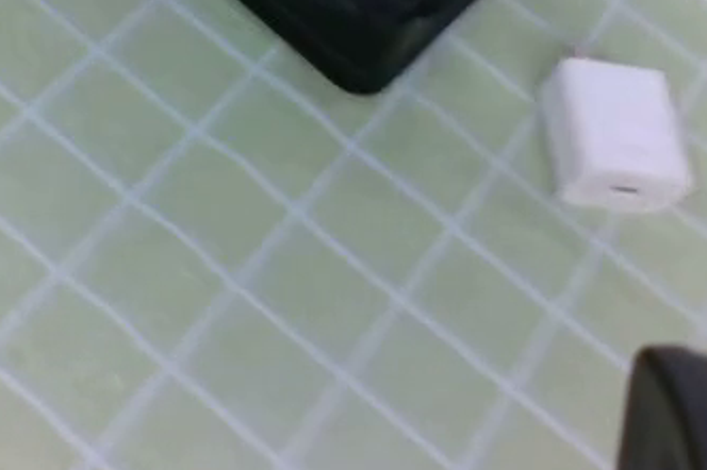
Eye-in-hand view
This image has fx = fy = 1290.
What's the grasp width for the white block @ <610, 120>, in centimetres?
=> 5 centimetres or so.
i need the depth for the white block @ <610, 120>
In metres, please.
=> Somewhere near 0.50 metres.
